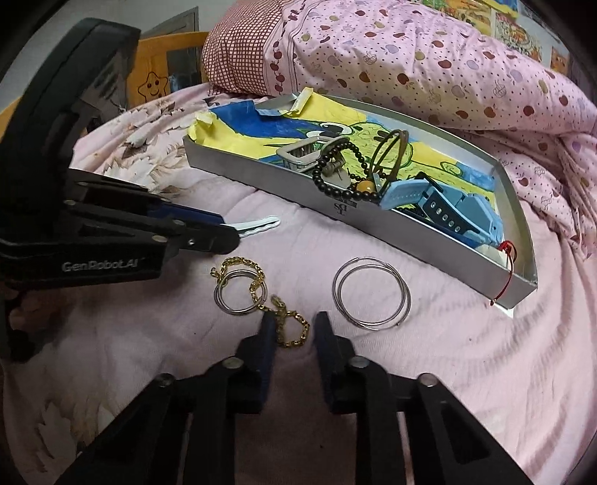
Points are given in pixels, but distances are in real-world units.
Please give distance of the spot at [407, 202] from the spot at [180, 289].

About 15.1 centimetres.

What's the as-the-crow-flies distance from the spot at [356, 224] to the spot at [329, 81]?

About 30.5 centimetres.

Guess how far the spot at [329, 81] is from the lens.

About 31.7 centimetres.

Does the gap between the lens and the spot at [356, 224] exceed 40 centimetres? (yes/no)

No.

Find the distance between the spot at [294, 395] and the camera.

About 8.8 centimetres.

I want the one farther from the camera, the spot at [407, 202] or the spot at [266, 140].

The spot at [266, 140].

